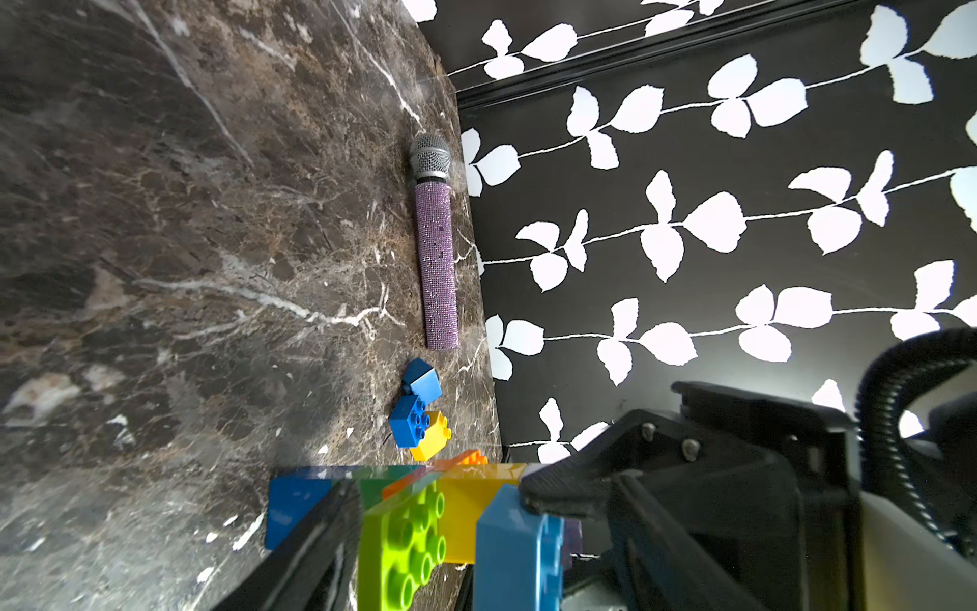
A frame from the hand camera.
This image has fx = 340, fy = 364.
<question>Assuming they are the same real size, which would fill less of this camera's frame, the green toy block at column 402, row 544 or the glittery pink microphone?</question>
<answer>the glittery pink microphone</answer>
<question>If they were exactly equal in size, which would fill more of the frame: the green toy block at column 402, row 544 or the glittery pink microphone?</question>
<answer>the green toy block</answer>
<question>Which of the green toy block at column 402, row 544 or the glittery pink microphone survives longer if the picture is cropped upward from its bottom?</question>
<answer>the glittery pink microphone</answer>
